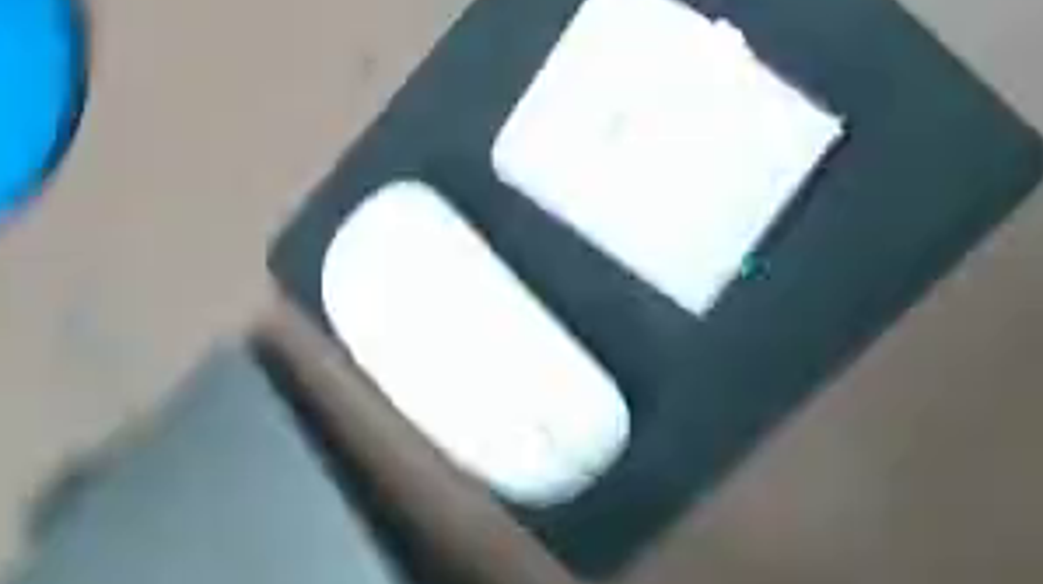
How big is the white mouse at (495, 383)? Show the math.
Real size ≈ 11.8 cm
Edge pixels: (344, 221), (589, 484)
Apparent size = sqrt((589 - 344)^2 + (484 - 221)^2) = 359 px
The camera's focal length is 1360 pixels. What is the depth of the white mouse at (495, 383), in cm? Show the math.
Distance = focal length * real size / apparent size = 1360 * 11.8 / 359 = 44.7 cm
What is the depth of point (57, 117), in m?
0.471
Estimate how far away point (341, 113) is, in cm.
45.2
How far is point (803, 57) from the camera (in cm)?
41.0
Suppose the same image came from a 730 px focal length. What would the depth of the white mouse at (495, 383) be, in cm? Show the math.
Distance = focal length * real size / apparent size = 730 * 11.8 / 359 = 24.0 cm
